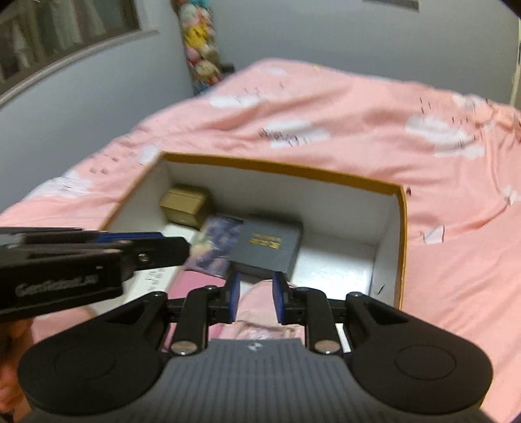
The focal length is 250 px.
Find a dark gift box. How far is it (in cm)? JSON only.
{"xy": [268, 244], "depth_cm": 29.1}
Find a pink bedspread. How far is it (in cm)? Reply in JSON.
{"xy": [451, 147], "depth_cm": 41.3}
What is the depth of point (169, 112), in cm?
58.9
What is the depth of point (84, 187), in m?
0.417
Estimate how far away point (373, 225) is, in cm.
26.8
